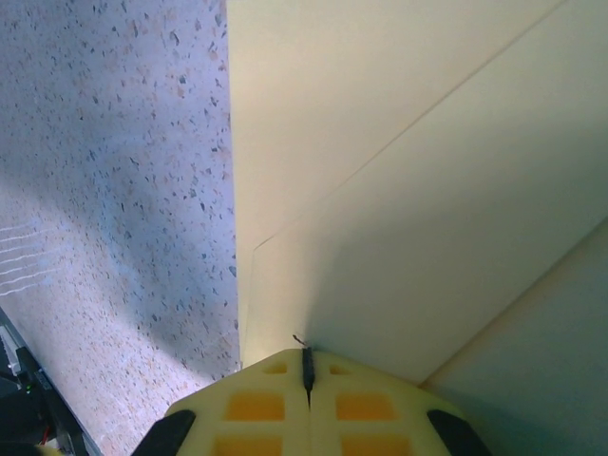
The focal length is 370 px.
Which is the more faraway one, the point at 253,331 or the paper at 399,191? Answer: the point at 253,331
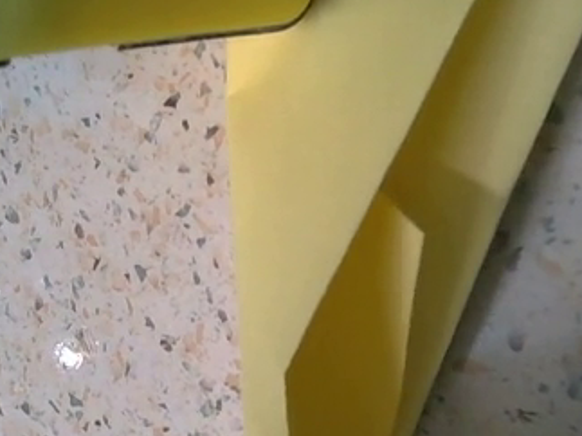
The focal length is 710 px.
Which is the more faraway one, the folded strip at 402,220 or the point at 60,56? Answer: the point at 60,56
